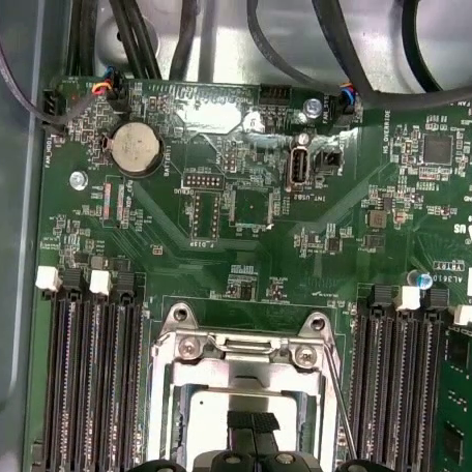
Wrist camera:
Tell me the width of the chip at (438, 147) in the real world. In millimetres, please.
11mm
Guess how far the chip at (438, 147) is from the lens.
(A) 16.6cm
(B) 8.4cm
(A) 16.6cm
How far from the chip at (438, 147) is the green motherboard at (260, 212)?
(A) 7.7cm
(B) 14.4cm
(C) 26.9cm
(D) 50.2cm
(A) 7.7cm
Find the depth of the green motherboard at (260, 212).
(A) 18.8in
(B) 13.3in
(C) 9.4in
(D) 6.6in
(D) 6.6in
